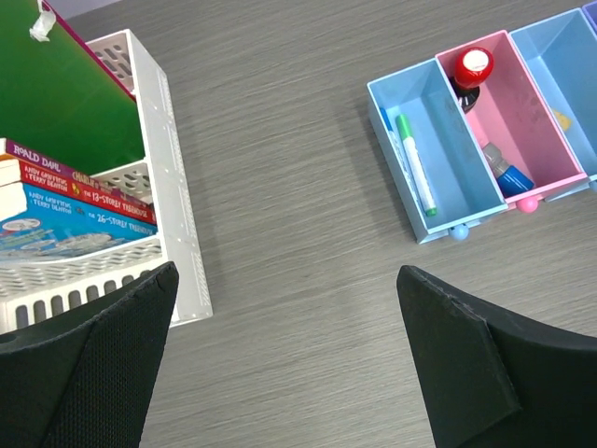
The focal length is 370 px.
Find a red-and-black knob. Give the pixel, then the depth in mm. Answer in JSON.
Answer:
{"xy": [473, 65], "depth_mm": 354}

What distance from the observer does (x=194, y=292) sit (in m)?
0.384

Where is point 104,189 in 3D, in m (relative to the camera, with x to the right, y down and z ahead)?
(-0.194, -0.037, 0.360)

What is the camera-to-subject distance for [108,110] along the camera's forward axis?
1.242 ft

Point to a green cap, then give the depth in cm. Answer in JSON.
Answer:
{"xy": [404, 126], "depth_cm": 41.8}

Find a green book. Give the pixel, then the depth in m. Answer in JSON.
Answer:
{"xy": [65, 93], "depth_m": 0.347}

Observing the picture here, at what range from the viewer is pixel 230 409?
1.293ft

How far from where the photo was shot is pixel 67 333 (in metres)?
0.078

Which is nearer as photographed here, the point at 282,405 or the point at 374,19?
the point at 282,405

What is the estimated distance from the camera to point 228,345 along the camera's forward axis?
0.408m

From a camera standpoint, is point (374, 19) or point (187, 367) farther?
point (374, 19)

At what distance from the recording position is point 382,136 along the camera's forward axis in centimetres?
39.8

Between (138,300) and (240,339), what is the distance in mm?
315

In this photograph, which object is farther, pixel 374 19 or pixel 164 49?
pixel 164 49

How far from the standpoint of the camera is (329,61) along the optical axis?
46.4cm

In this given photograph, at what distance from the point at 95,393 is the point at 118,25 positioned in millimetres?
578

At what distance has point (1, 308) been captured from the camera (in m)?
0.441

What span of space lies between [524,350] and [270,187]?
1.258ft

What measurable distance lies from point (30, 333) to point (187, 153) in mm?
408

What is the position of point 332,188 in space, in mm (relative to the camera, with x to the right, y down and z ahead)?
(39, -44, 430)
